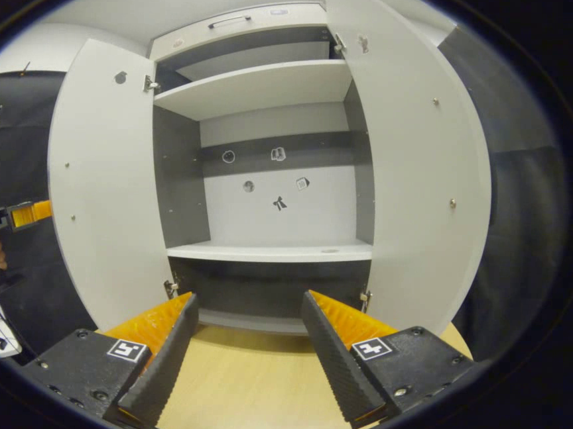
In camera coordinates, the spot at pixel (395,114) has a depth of 21.1 cm.
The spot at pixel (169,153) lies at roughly 44.0 cm from the camera.
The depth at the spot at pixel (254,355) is 42.1 cm.
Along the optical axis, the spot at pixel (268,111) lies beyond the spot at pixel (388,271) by 25.5 cm.
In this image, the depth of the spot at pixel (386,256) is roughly 29.2 cm.
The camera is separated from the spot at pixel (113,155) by 28.3 cm.
